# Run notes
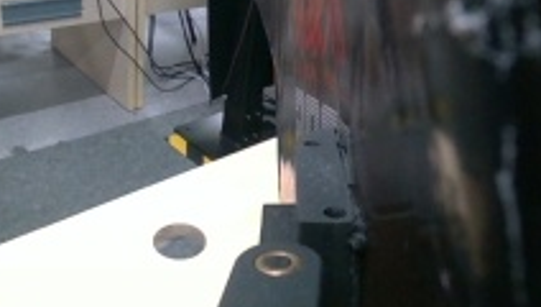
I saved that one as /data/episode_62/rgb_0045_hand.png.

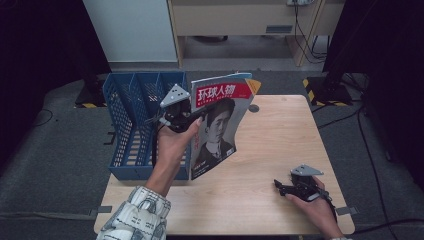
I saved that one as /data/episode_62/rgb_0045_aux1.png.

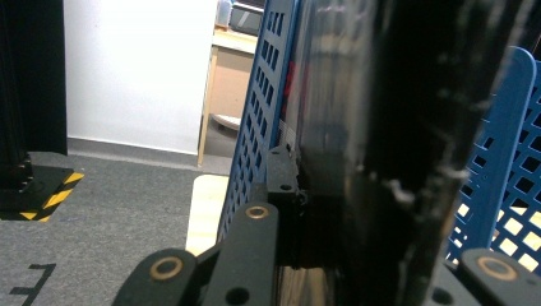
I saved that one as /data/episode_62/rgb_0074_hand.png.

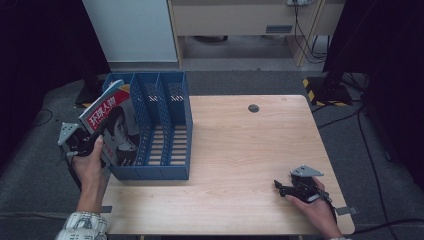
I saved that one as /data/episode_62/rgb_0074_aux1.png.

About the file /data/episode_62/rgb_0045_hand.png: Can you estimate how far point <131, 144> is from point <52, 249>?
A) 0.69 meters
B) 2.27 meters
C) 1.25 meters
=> C
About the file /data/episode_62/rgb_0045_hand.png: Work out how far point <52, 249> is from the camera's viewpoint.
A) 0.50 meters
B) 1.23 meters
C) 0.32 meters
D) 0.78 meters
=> A
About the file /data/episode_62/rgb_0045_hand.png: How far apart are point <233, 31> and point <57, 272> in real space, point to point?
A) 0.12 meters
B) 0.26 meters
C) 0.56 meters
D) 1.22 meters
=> D
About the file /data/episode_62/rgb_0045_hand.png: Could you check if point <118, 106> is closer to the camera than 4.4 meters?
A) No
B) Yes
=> B
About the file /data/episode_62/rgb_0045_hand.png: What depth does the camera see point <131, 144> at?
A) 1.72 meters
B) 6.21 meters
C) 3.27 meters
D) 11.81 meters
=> A
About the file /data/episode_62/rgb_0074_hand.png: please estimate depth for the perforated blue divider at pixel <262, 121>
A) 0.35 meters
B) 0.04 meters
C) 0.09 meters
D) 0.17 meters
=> D
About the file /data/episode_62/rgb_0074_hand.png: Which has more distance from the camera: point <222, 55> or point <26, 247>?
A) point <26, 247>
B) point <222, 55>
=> B
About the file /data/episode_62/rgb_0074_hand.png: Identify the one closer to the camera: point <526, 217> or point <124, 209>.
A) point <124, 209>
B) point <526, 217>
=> B
